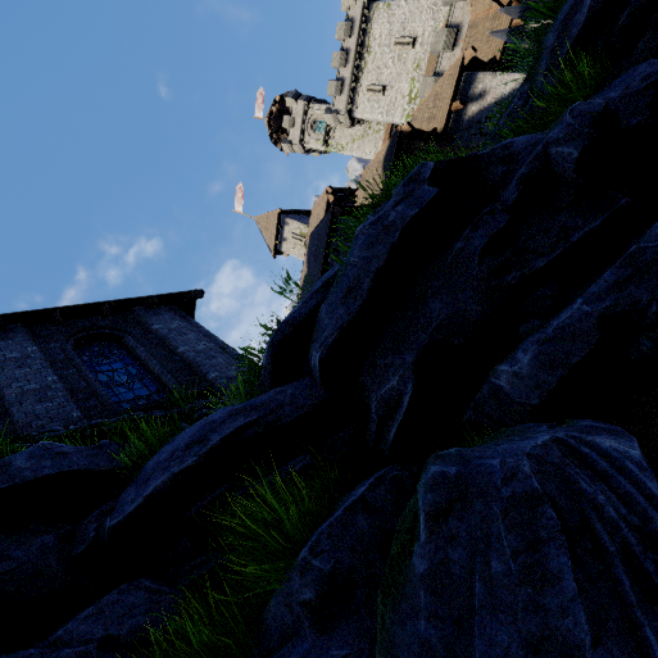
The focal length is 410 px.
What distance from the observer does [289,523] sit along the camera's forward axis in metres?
3.28

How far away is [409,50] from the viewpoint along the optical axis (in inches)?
1597

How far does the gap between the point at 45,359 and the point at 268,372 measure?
271 inches

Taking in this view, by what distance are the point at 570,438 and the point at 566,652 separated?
4.01 ft

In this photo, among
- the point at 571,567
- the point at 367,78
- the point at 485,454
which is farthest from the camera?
the point at 367,78

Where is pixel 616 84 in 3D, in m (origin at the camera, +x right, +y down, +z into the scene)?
(3.93, -3.35, 6.13)

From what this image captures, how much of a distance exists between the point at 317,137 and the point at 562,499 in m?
57.0

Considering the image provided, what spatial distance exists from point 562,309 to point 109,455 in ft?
18.5

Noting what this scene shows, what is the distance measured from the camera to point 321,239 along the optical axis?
55.2ft

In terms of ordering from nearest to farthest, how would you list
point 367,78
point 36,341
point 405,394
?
point 405,394 < point 36,341 < point 367,78

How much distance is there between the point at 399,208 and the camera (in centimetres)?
497

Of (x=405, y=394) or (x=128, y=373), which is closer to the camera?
(x=405, y=394)

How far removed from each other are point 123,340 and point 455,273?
955 centimetres

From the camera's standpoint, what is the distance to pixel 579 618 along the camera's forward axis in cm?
171

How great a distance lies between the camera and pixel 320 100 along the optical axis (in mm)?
54782

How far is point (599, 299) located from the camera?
12.8 feet

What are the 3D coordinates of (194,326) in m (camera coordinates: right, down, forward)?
(-4.14, -0.05, 12.29)

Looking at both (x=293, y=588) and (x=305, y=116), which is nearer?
(x=293, y=588)

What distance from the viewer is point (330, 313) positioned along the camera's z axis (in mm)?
5009

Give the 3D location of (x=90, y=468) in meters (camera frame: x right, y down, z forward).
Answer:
(-2.94, 1.72, 4.77)

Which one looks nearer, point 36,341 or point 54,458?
point 54,458

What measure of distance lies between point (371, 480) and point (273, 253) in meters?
34.3

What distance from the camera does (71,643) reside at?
11.4 ft
